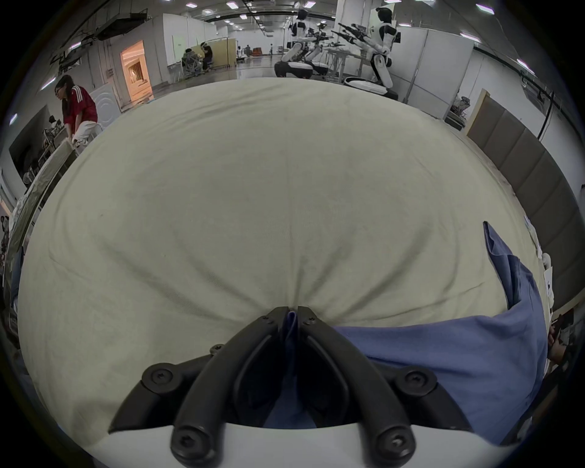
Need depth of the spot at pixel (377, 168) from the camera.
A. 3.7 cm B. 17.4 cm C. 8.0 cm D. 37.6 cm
B
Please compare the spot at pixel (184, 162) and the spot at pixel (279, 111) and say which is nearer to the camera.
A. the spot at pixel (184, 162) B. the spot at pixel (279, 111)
A
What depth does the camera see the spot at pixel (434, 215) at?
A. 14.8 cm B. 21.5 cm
A
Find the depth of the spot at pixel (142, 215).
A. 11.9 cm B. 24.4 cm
A
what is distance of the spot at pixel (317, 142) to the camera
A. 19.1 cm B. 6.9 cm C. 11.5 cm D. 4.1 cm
A
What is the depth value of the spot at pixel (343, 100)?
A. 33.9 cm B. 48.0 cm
A
